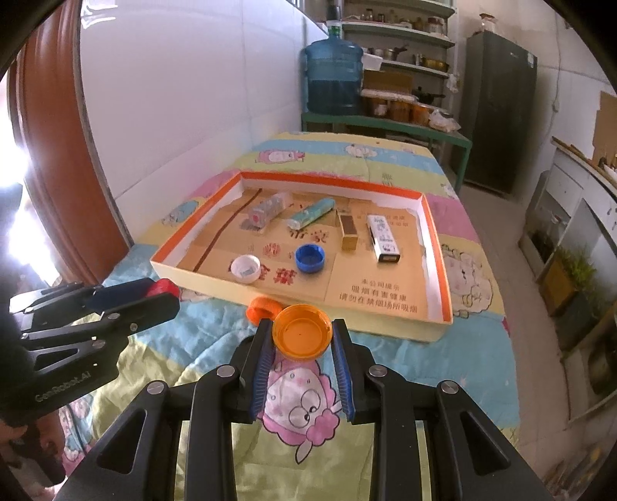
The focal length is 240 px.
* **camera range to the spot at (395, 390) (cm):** 6.7
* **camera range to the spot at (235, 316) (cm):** 20.8
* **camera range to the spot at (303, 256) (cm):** 25.3
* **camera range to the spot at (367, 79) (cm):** 84.8
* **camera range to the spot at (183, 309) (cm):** 21.2
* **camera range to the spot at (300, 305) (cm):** 12.2
